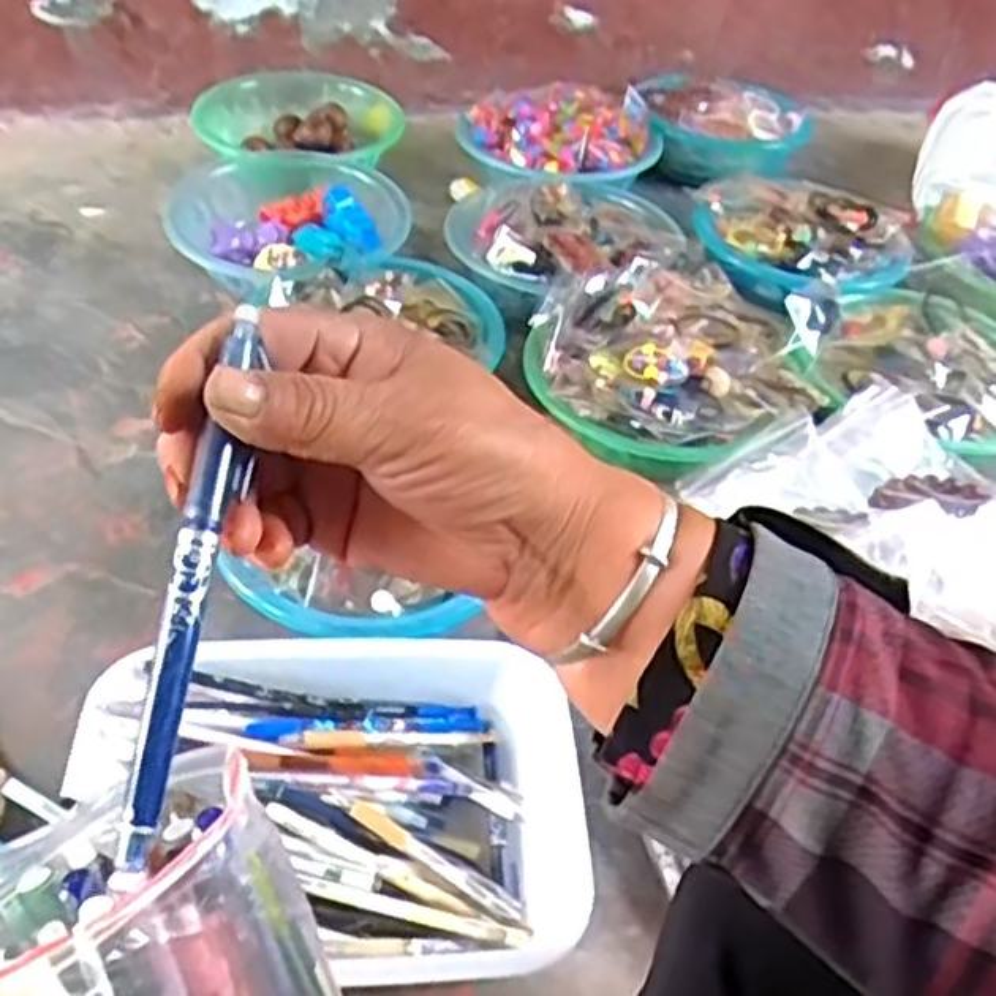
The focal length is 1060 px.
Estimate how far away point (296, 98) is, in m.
1.25
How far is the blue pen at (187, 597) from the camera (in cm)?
27.6
